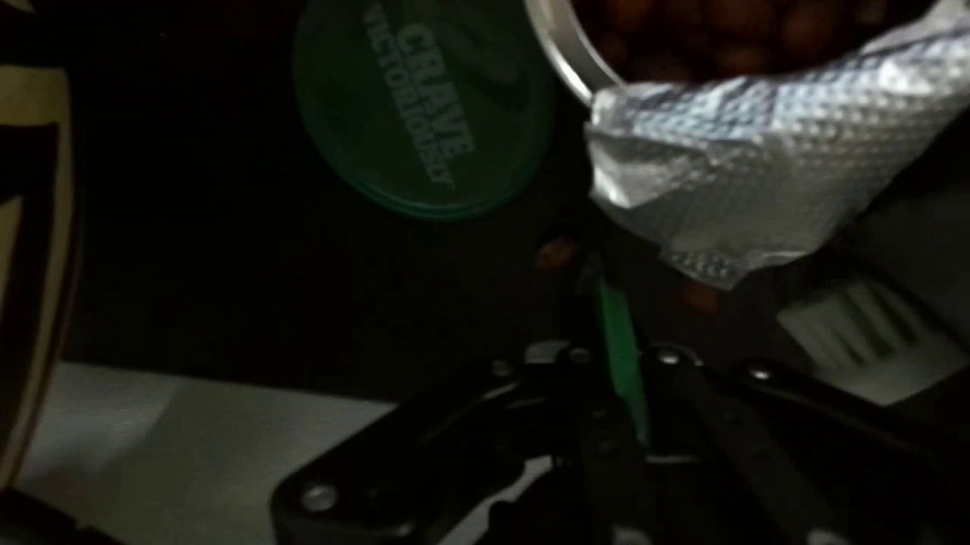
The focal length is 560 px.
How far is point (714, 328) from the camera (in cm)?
22.2
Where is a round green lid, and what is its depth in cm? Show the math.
Pixel: (422, 76)
Edge pixels: (299, 110), (553, 110)
Size in the image = 553 − 299 = 254 px
Real size ≈ 8.6 cm
Distance = focal length × real size / size in the image = 560 × 8.6 / 254 = 19.0 cm
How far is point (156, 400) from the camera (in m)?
0.29
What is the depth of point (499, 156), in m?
0.19
